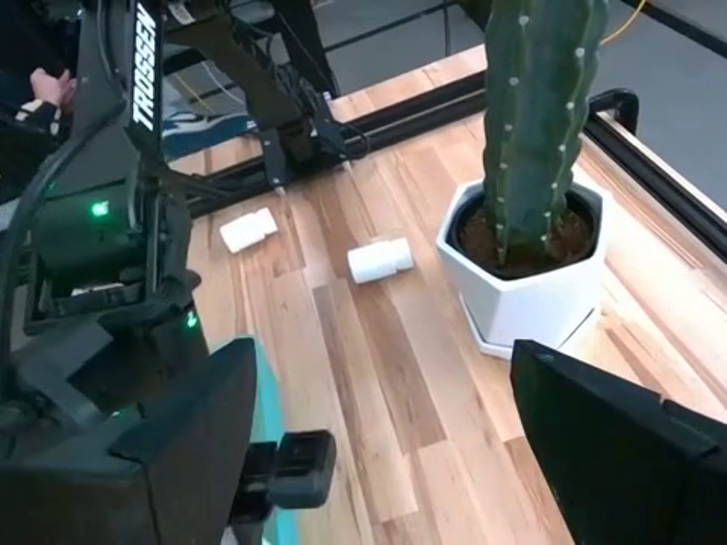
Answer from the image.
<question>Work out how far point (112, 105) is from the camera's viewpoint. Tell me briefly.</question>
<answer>Its depth is about 11.2 inches.</answer>
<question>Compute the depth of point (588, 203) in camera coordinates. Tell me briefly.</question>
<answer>About 16.3 inches from the camera.</answer>
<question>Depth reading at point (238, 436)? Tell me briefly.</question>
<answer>About 3.6 inches from the camera.</answer>
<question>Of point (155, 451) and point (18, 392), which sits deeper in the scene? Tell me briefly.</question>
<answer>Looks like point (18, 392).</answer>
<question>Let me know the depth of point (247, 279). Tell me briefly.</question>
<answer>Roughly 25.3 inches from the viewpoint.</answer>
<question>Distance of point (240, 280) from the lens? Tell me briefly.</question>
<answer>Point (240, 280) sits about 25.3 inches away.</answer>
